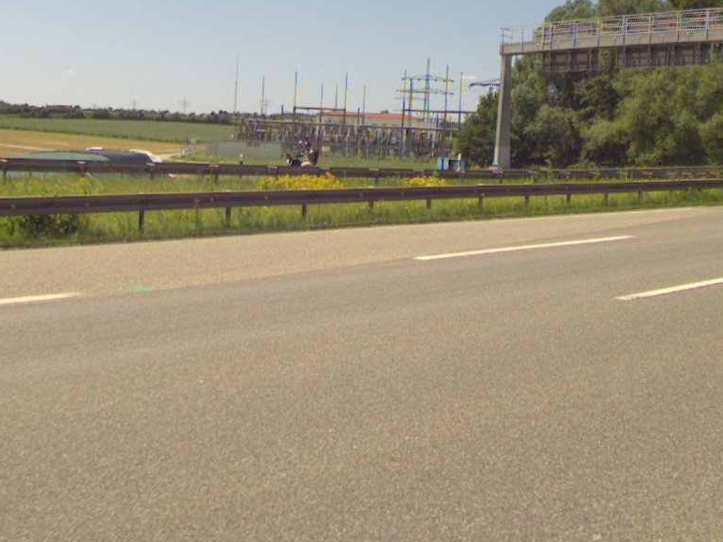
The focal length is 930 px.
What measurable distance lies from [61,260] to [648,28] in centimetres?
4402

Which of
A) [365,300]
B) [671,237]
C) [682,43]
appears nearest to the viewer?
[365,300]

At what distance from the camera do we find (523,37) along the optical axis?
5427cm

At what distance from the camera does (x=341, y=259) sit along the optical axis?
1357 cm

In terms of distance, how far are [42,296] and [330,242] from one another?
22.6 ft

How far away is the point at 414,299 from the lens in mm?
9960

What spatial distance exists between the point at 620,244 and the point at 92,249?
894cm

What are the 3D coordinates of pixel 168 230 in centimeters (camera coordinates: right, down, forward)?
(-361, -72, 1709)

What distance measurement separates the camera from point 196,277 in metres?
11.5

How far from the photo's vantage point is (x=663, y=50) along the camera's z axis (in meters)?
49.8

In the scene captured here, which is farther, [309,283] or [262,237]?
[262,237]

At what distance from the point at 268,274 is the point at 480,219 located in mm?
10705

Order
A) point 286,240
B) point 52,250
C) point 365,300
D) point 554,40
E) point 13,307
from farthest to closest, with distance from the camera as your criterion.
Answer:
point 554,40
point 286,240
point 52,250
point 365,300
point 13,307

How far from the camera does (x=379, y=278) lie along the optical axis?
11.7 metres

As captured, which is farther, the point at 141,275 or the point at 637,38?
the point at 637,38

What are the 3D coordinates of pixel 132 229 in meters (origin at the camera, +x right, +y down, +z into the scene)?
(-4.04, -0.69, 16.15)

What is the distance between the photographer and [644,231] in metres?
19.6

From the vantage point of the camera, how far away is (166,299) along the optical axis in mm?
9648

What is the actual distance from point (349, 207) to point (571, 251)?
253 inches

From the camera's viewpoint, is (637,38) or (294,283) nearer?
(294,283)

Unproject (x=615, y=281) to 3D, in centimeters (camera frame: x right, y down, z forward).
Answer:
(302, 9, 1164)

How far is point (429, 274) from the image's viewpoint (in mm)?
12093

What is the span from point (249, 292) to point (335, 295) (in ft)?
3.18
